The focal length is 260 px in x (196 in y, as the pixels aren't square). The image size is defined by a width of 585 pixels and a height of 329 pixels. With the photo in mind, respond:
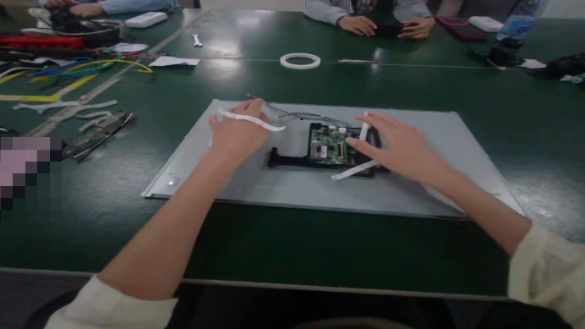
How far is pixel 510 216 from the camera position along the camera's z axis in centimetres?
27.5

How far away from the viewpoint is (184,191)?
0.290 m

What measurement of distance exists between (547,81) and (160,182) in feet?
2.949

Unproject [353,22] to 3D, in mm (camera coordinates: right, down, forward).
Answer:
(204, -623, 762)

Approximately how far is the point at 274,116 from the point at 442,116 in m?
0.305

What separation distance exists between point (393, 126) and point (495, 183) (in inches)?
6.70

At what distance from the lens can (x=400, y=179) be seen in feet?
1.166

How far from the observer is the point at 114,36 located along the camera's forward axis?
71.6 cm

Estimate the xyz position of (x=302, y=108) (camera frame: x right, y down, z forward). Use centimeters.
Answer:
(1.8, -13.7, 46.8)

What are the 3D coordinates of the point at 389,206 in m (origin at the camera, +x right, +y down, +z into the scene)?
(0.114, 0.062, 0.328)

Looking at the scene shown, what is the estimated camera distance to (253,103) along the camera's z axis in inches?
14.70

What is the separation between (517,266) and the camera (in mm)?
262

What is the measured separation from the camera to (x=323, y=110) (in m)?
0.467

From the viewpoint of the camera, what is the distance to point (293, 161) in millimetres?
370

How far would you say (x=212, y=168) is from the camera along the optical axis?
30.1cm

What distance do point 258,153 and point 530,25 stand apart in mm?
1057
